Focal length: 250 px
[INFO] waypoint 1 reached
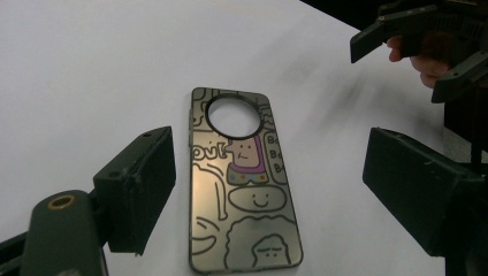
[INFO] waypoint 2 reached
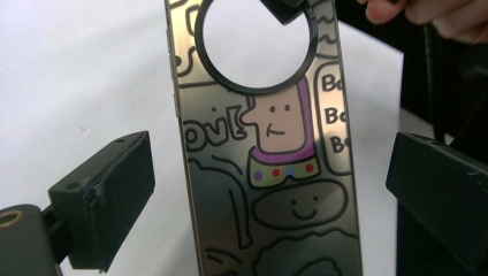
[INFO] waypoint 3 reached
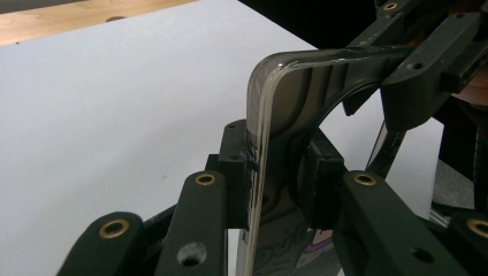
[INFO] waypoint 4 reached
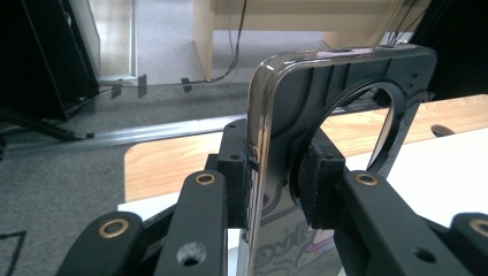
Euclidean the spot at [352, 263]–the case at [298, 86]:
5.3 centimeters.
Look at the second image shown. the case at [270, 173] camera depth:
9.2 centimeters.
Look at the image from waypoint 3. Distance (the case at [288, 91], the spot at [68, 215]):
20.6 centimeters.
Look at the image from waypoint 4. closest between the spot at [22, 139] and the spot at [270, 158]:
The spot at [270, 158].
